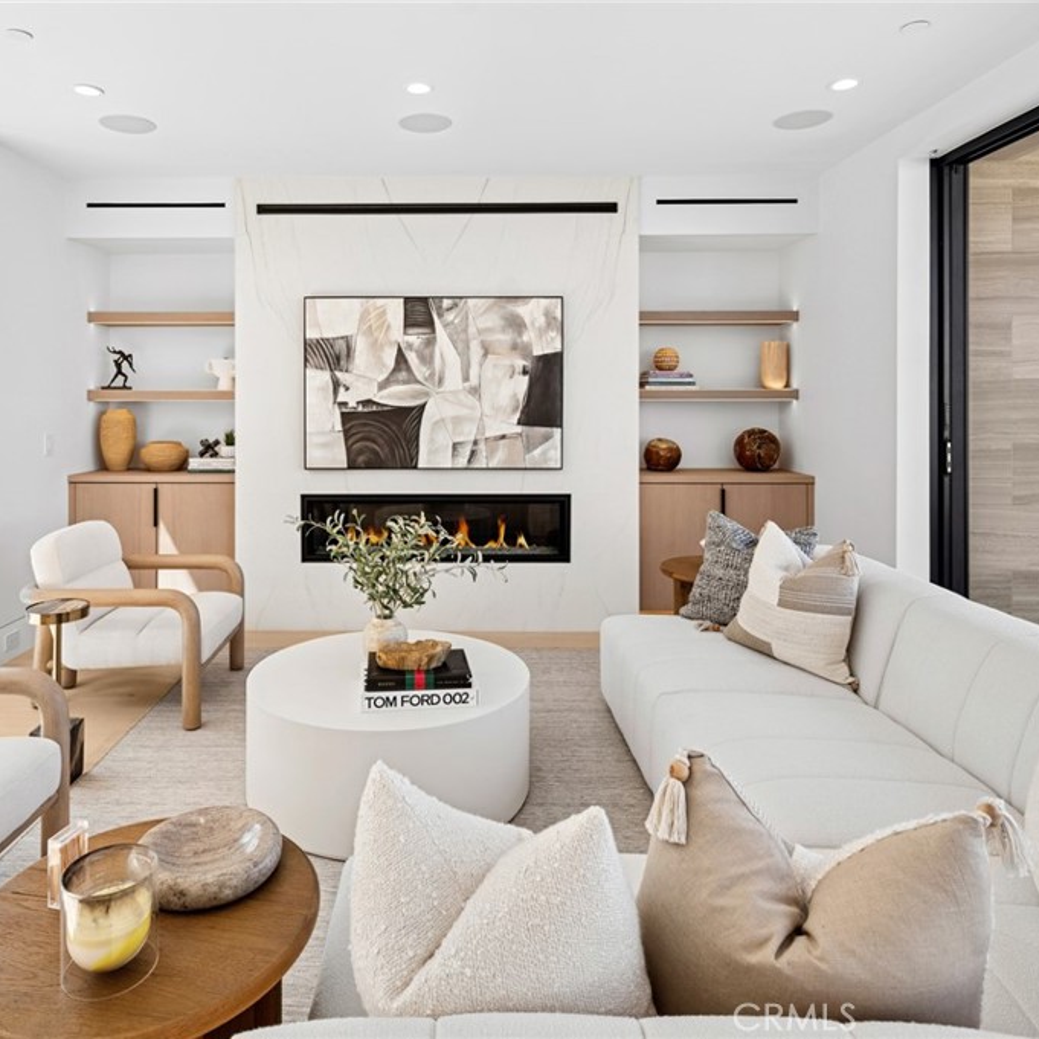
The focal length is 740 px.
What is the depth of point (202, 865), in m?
1.37
